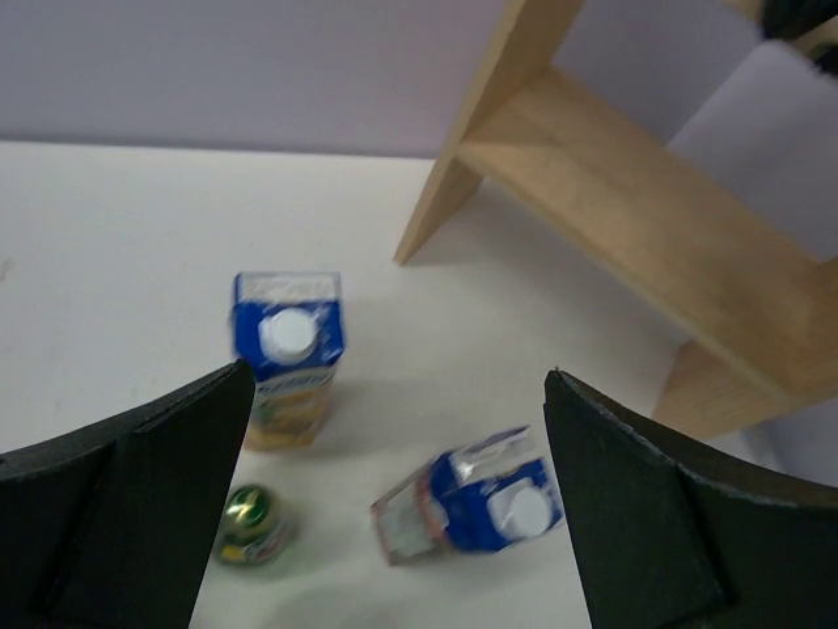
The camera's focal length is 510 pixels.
The gap from the gripper tips to the cap located at (x=286, y=333) is around 18.0 centimetres.
